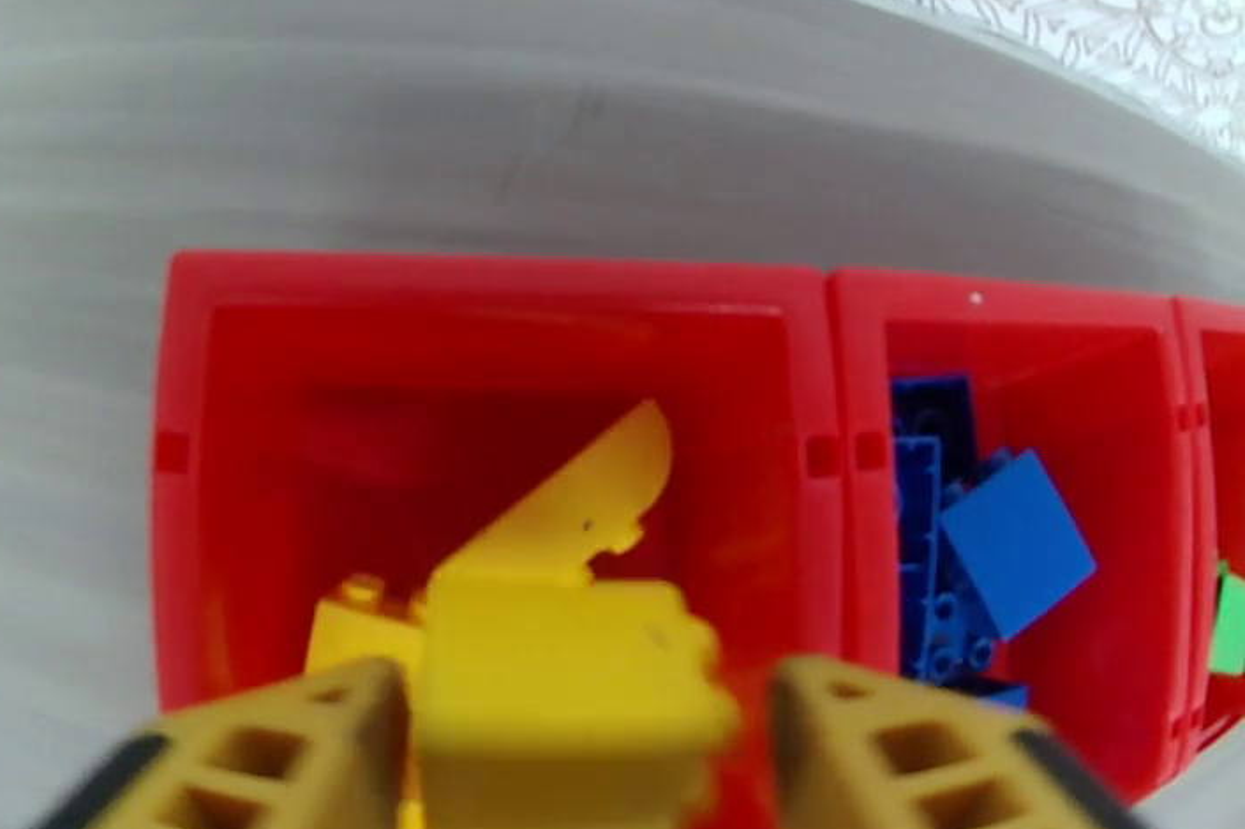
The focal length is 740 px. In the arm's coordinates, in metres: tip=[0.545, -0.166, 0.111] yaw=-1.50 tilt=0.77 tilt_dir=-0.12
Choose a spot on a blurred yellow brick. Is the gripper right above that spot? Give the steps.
Blurred yellow brick: at (566, 672)
Going straight down, the gripper lands at: (590, 702)
Offset right in the picture: about -0.002 m
Offset up in the picture: about 0.004 m
Picture right, in the arm's axes = (cos(yaw), sin(yaw)) = (cos(-1.50), sin(-1.50)) = (0.071, -0.997)
Picture up, in the arm's axes = (-sin(yaw), cos(yaw)) = (0.997, 0.071)
Move = offset right * picture right + offset up * picture up = -0.002 * (0.071, -0.997) + 0.004 * (0.997, 0.071) = (0.004, 0.002) m
Goal = tip + move = (0.545, -0.166) + (0.004, 0.002) = (0.549, -0.164) m
Distance to move = sqrt(0.004^2 + 0.002^2) = 0.004 m
Lined up (within 0.02 m)? 0.004 < 0.02, so yes
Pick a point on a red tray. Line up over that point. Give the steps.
Red tray: at (487, 281)
Going straight down, the gripper lands at: (590, 702)
Offset right in the picture: about -0.012 m
Offset up in the picture: about 0.065 m
Picture right, in the arm's axes = (cos(yaw), sin(yaw)) = (cos(-1.50), sin(-1.50)) = (0.071, -0.997)
Picture up, in the arm's axes = (-sin(yaw), cos(yaw)) = (0.997, 0.071)
Move = offset right * picture right + offset up * picture up = -0.012 * (0.071, -0.997) + 0.065 * (0.997, 0.071) = (0.064, 0.017) m
Goal = tip + move = (0.545, -0.166) + (0.064, 0.017) = (0.609, -0.149) m
Distance to move = sqrt(0.064^2 + 0.017^2) = 0.066 m
Lined up to begin with (within 0.02 m)? 0.066 >= 0.02, so no
